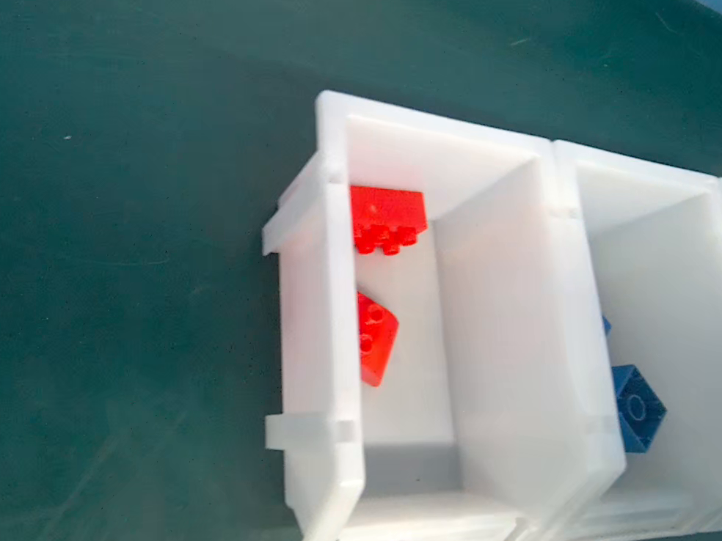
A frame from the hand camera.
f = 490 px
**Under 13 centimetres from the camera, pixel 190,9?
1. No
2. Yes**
1.

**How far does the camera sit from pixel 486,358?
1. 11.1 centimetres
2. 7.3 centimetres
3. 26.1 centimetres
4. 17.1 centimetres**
3.

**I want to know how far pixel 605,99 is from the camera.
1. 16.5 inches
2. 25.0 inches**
1.

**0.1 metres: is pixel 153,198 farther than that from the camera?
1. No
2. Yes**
2.

